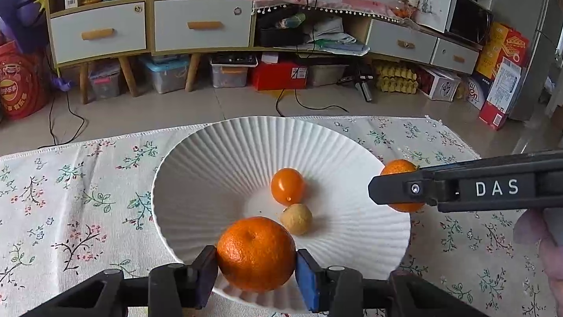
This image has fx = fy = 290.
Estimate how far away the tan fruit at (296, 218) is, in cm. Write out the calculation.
True size ≈ 2.5 cm
Endpoints: (286, 208), (308, 230)
Size in the image = √((308 − 286)² + (230 − 208)²) = 31 px
Depth = focal length × true size ÷ size in the image = 290 × 2.5 ÷ 31 = 23.4 cm
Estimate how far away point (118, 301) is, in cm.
7.7
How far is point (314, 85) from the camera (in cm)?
126.4
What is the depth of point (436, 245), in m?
0.251
